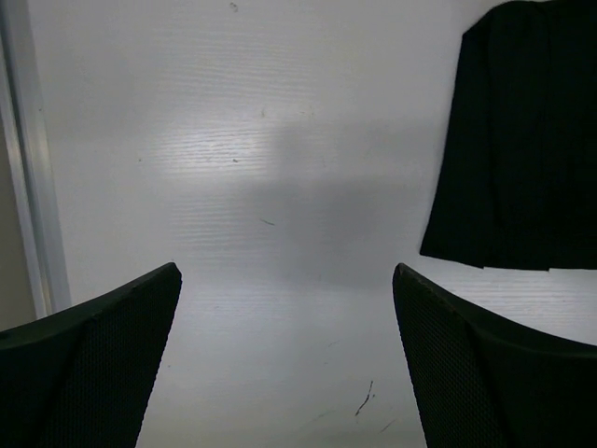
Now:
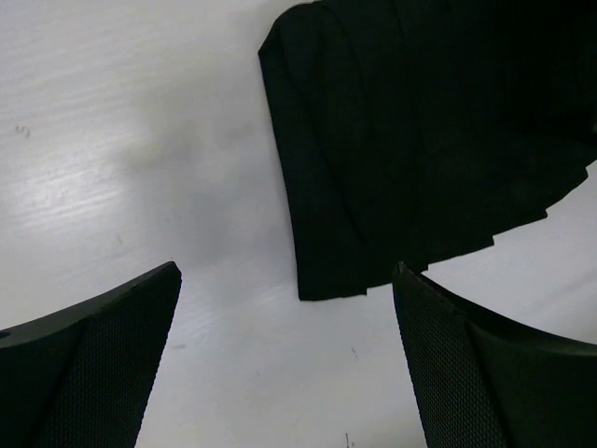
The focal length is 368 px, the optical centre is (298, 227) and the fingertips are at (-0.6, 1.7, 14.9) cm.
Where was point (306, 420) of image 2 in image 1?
[343, 346]
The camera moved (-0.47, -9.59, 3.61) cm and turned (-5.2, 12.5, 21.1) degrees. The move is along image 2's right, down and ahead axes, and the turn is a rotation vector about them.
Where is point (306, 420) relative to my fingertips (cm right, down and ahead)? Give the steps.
Match in image 1: (343, 346)
Lens distortion: small
With the camera's turn undone = (343, 346) rotated by (5.2, -12.5, -21.1) degrees = (296, 301)
Shift in y = 301 - 420 = -119 px
Pixels from centre = 301 - 227 = 74 px
Depth = (focal length * move down - pixels from centre * move ahead) / shift = (368 * (-9.59) - 74 * 3.61) / (-119) = (-3529.12 - 267.14) / (-119) = -3796.26 / (-119) = 31.9 cm
Right of the camera ~ 0.7 cm
Down from the camera ~ 16.9 cm
From the fingertips = (right, down, depth) - fingertips = (0.7, 16.9, 31.9) - (-0.6, 1.7, 14.9) = (1.3, 15.2, 17.0) cm
If I closed now, would that point be between the fingertips? no
